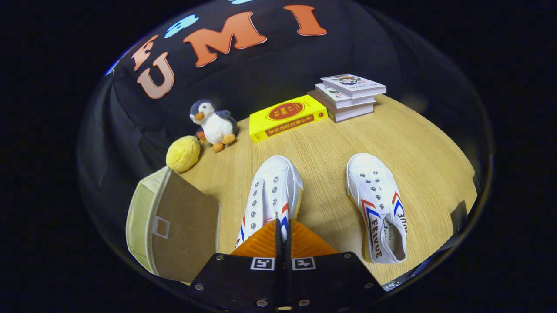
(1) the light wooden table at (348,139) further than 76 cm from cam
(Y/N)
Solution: N.
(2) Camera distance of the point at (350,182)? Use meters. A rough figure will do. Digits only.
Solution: 0.23
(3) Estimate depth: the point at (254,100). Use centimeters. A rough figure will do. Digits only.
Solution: 66
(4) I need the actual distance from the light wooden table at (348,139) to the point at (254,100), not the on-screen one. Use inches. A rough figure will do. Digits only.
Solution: 21
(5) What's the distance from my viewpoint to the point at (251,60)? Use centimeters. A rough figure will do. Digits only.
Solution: 48
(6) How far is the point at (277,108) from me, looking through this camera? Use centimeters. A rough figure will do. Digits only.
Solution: 53
